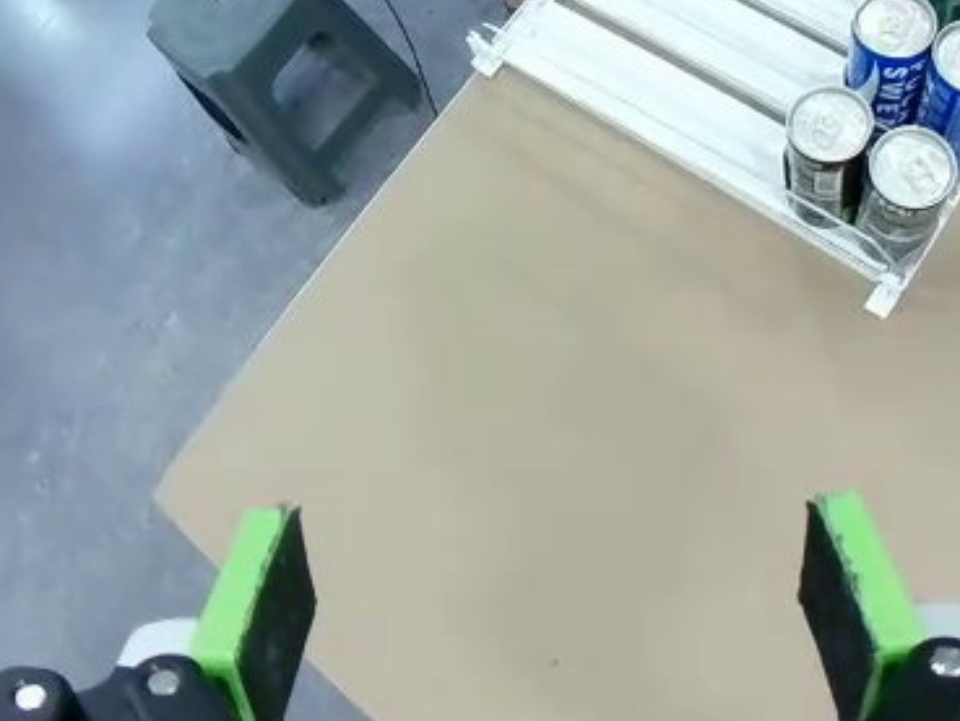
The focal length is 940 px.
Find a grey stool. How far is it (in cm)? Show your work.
Location: (251, 9)
Opposite edges: (221, 123), (342, 1)
Size in the image = √((342 − 221)² + (123 − 1)²) = 172 px
Real size ≈ 29.4 cm
Distance from the camera = focal length × real size / size in the image = 940 × 29.4 / 172 = 160.7 cm
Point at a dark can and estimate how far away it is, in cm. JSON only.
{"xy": [893, 35], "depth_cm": 53.4}
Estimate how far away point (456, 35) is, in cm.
188.4
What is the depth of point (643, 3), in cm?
73.7
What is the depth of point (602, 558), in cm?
59.8
